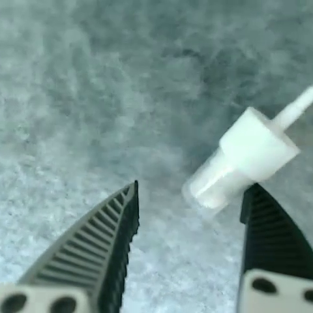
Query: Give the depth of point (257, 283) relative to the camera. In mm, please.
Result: 75 mm
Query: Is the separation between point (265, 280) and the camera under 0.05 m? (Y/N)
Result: N
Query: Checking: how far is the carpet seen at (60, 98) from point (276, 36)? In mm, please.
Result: 92 mm
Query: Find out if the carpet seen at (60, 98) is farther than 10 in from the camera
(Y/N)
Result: N
